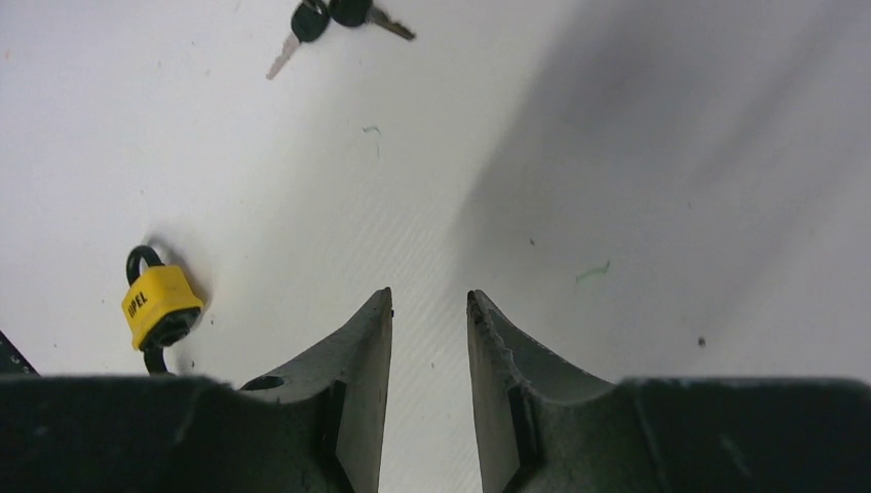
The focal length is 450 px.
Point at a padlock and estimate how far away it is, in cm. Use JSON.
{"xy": [161, 305], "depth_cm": 26.3}
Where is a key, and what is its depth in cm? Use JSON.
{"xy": [309, 21], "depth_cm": 24.8}
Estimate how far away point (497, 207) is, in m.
0.219
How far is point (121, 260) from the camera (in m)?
0.313
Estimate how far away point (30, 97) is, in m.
0.342
